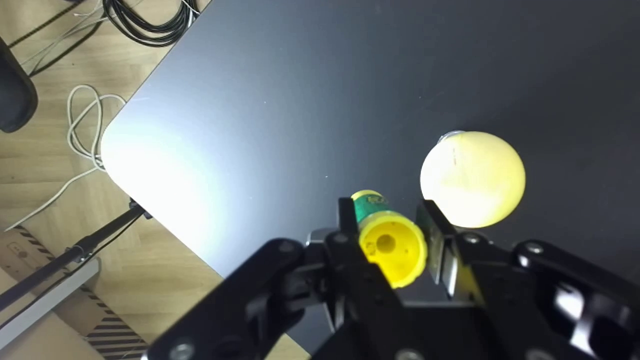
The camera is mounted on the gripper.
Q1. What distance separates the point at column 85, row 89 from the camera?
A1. I'd say 120.4 centimeters.

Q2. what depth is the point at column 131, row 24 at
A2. It's 110.8 centimeters away.

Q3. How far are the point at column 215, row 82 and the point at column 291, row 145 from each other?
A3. I'd say 11.2 centimeters.

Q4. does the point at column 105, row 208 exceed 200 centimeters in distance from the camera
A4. No

